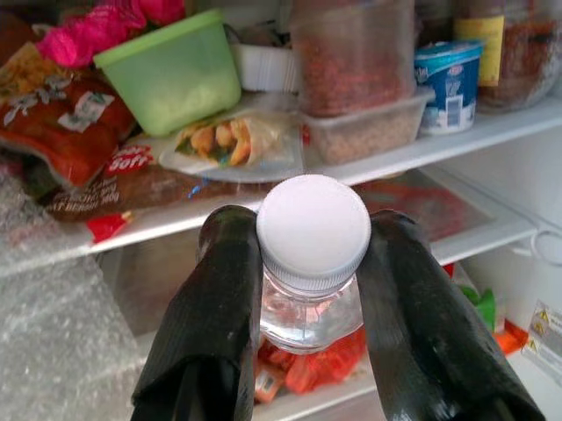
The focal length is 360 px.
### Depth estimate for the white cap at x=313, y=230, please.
I'd estimate 8.8 centimeters.

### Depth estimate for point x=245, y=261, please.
I'd estimate 7.5 centimeters.

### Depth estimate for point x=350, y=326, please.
I'd estimate 12.6 centimeters.

